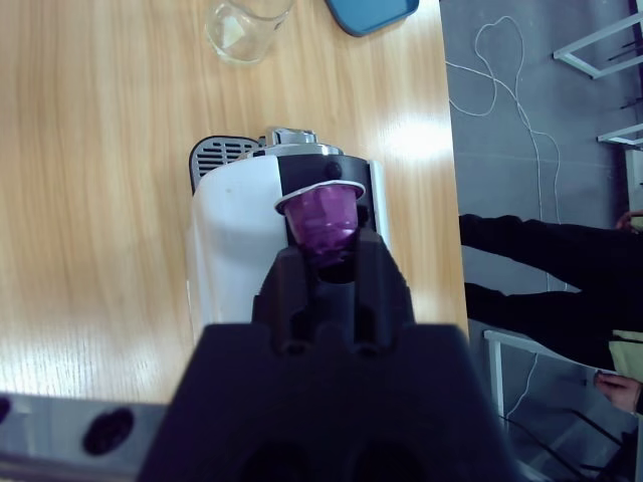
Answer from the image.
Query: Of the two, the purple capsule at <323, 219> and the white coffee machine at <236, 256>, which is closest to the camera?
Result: The purple capsule.
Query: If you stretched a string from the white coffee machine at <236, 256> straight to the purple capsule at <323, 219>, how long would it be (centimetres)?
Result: About 4.8 cm.
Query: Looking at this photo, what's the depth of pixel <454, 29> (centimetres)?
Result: About 153.9 cm.
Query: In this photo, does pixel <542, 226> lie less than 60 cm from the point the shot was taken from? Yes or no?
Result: No.
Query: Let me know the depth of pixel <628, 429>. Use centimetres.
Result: About 266.0 cm.
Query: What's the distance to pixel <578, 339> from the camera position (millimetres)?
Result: About 789 mm.
